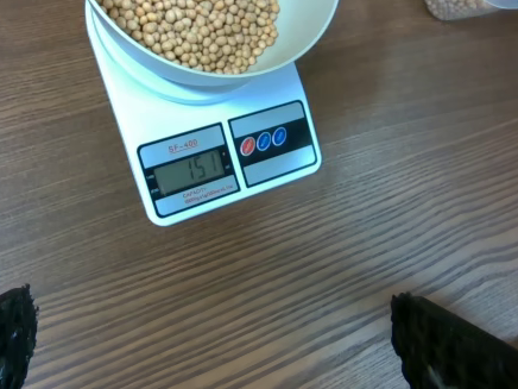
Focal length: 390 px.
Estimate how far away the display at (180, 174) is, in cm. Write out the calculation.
Real size ≈ 5.1 cm
Endpoints: (157, 182), (220, 162)
Size in pixels = √((220 − 157)² + (182 − 162)²) = 66 px
Distance = focal length × real size ÷ size in pixels = 390 × 5.1 ÷ 66 = 30.1 cm
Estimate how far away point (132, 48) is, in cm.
21.0
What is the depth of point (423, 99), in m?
0.382
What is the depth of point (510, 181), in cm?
40.3
